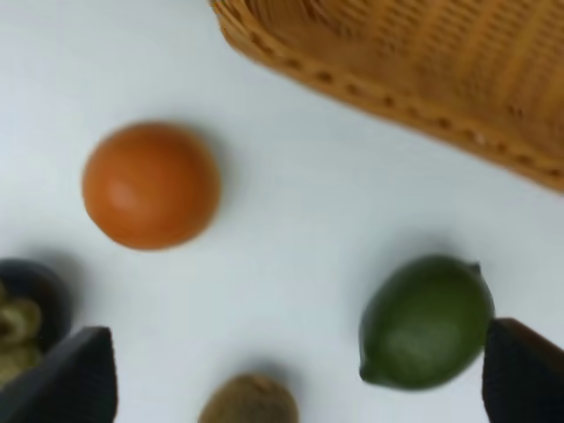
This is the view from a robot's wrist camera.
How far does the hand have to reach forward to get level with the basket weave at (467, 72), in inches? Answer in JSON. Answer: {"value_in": 7.1}
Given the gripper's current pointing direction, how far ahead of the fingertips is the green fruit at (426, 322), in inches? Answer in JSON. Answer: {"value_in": 4.2}
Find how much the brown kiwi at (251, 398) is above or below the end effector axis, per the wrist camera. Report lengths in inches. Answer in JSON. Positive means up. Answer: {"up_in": -4.5}
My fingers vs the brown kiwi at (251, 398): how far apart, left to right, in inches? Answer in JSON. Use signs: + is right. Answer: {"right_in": -0.8}
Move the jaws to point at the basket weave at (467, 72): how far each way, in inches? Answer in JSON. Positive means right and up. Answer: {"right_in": 3.6, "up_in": 1.5}
